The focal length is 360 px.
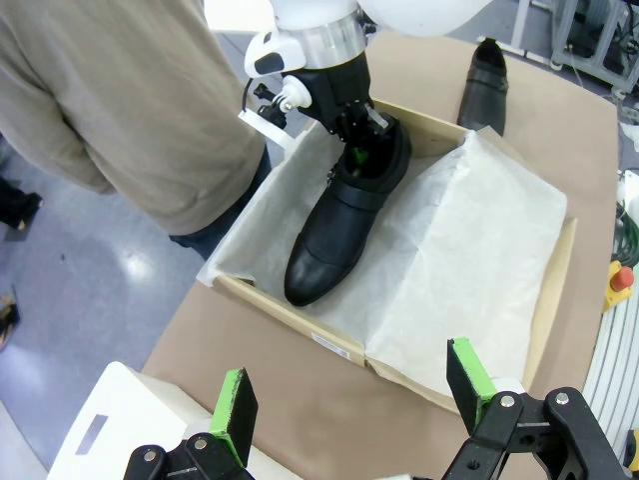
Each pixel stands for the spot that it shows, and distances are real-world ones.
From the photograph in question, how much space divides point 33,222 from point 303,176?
8.390ft

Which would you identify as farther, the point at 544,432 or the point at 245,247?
the point at 245,247

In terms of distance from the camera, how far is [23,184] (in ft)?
7.361

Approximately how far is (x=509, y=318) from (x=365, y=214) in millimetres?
242

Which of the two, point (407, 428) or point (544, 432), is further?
point (407, 428)

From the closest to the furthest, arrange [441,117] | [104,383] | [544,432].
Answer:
[544,432], [104,383], [441,117]

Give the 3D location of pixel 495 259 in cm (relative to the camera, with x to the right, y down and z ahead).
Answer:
(22.9, 1.8, 43.4)

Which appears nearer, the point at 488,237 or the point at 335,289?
the point at 488,237

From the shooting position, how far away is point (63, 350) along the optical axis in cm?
161.1

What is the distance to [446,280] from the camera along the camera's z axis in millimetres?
399

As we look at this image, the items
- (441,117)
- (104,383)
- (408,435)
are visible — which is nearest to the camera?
(104,383)

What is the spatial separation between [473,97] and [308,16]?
0.385 metres

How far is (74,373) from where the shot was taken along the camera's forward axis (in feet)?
5.066

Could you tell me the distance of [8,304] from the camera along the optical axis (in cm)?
175.1

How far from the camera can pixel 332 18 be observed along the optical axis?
29.5 centimetres

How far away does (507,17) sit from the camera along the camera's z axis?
212.4cm

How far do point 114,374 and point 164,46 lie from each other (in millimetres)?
455

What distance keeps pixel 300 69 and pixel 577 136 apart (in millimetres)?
581

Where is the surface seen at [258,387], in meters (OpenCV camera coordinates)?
(-0.085, 0.196, 0.473)

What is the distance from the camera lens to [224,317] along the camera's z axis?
1.719 feet

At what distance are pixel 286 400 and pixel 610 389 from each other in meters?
0.600

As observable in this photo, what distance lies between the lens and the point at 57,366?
1.575 m

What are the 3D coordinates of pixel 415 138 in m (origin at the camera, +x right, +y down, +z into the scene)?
(0.146, -0.163, 0.523)
